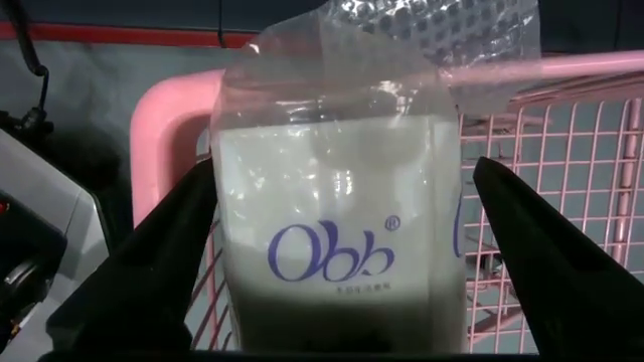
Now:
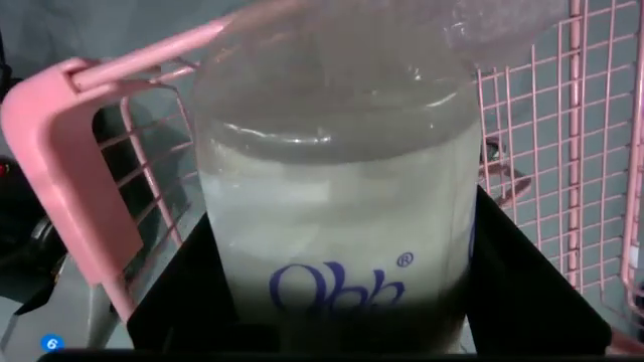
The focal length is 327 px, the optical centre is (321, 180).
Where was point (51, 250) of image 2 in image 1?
[21, 297]
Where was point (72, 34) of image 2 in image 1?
[112, 88]
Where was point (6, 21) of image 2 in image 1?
[56, 68]
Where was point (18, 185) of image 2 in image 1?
[13, 226]
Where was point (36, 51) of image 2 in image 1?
[74, 97]
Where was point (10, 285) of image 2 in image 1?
out of view
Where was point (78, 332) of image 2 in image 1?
out of view
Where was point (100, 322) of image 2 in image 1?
out of view
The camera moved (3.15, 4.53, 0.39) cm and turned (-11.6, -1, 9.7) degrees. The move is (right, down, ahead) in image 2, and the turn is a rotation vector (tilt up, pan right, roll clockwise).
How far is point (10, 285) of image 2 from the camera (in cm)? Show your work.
In image 1: out of view, so can't triangulate
Depth by eye ≈ 73.1 cm
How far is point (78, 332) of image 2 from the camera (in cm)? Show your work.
In image 1: out of view, so can't triangulate
Depth by eye ≈ 68.2 cm
